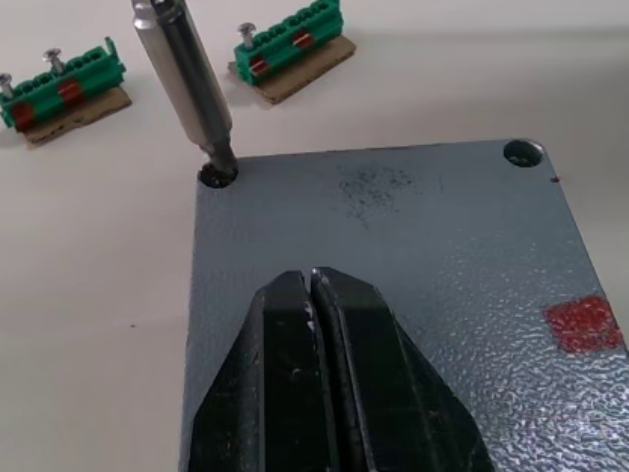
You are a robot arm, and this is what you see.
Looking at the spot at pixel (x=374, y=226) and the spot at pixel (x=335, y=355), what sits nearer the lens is the spot at pixel (x=335, y=355).
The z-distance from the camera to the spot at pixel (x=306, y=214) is 11.6 cm.
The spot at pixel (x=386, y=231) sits 11.4 cm from the camera.
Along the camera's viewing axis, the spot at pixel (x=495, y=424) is 9.5 cm out.
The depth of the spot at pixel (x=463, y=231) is 11.4 cm.
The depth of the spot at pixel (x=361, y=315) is 8.8 cm.
